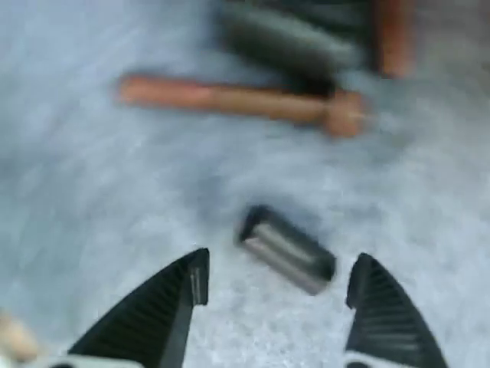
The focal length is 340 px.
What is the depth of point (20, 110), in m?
0.116
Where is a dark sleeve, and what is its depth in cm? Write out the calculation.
Pixel: (286, 248)
Endpoints: (244, 219), (330, 280)
Apparent size = √((330 - 244)² + (280 - 219)²) = 105 px
Actual size ≈ 3.9 cm
Depth = focal length × actual size / apparent size = 340 × 3.9 / 105 = 12.6 cm
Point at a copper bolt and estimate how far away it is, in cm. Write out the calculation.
Pixel: (238, 100)
Endpoints: (121, 78), (365, 117)
Apparent size = √((365 - 121)² + (117 - 78)²) = 247 px
Actual size ≈ 7.8 cm
Depth = focal length × actual size / apparent size = 340 × 7.8 / 247 = 10.7 cm
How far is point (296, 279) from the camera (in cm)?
12.8
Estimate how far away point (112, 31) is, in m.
0.108
